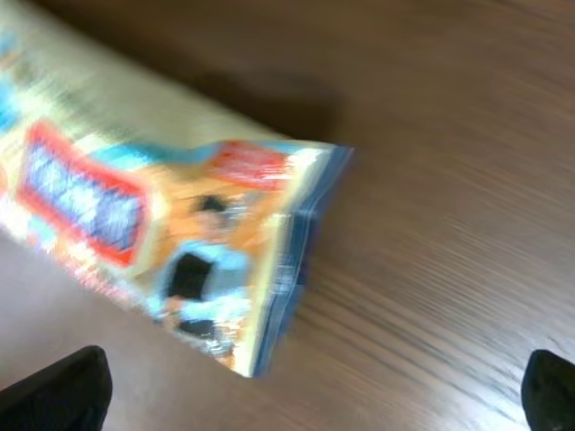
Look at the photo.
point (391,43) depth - 17.2 cm.
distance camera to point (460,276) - 18.8 cm.
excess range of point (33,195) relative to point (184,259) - 3.6 cm.
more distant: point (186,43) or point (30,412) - Point (186,43).
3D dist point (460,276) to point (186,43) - 17.1 cm.
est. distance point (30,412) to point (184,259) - 12.1 cm.
